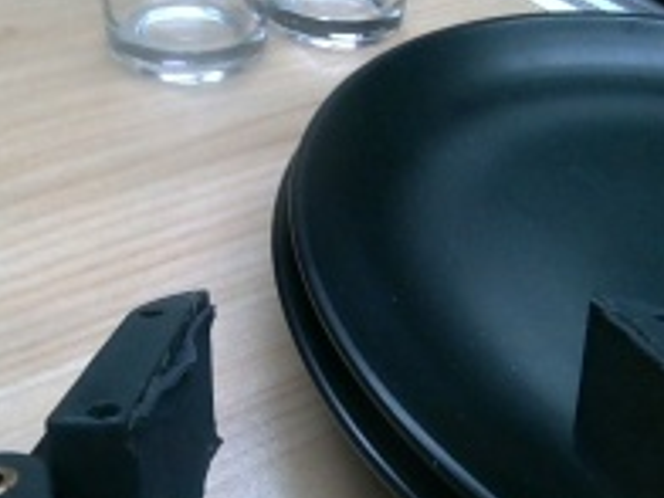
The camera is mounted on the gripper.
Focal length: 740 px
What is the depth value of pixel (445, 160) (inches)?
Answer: Roughly 7.7 in.
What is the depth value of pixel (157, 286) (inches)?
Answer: Roughly 7.2 in.
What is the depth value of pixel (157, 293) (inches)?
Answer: Roughly 7.1 in.
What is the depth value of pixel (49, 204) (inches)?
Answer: Roughly 8.0 in.
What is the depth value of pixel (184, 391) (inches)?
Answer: Roughly 3.3 in.
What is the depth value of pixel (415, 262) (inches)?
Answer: Roughly 6.5 in.
